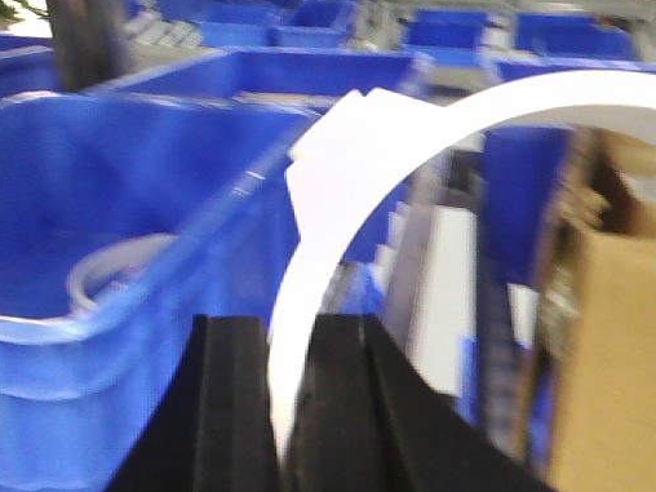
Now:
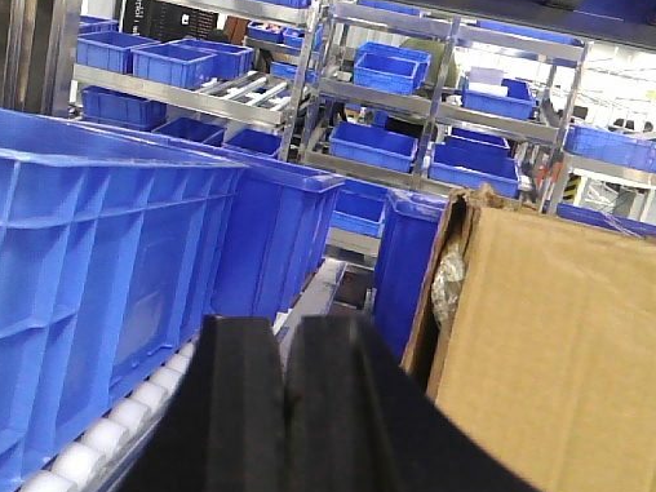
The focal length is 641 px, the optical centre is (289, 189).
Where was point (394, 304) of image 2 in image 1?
[503, 223]
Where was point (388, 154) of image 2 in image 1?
out of view
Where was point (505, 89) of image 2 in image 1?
out of view
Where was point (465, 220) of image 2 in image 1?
[574, 244]
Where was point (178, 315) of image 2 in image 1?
hidden
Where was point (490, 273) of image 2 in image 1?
[609, 309]
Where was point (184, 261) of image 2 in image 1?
[275, 250]
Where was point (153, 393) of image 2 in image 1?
hidden
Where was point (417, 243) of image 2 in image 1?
[522, 161]
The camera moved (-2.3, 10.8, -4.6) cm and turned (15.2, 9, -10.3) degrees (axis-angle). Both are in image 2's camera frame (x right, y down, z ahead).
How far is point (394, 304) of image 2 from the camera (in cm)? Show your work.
Same point in image 1: (503, 223)
Lens distortion: small
Without the rotation = (503, 223) rotated by (-15.2, -9, 10.3) degrees = (380, 425)
Disparity in y = 425 - 304 = 121 px
Pixels from centre = 425 - 189 = 236 px
Depth = (focal length * move down - pixels from centre * move ahead) / disparity = (641 * 10.8 - 236 * (-4.6)) / 121 = (6922.8 - (-1085.6)) / 121 = 8008.4 / 121 = 66.2 cm
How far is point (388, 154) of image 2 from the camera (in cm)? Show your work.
Same point in image 1: out of view, so can't triangulate
Estimated depth ~ 270.5 cm
